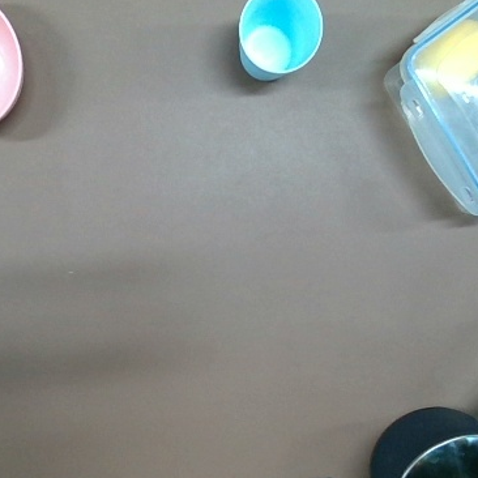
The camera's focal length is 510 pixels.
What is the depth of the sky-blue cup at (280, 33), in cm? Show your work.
Real size ≈ 8.4 cm
Opposite edges: (239, 33), (321, 33)
Apparent size = 321 - 239 = 82 px
Distance = focal length × real size / apparent size = 510 × 8.4 / 82 = 52.2 cm
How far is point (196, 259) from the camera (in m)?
0.578
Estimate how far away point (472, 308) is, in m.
0.597
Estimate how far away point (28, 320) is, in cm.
58.9
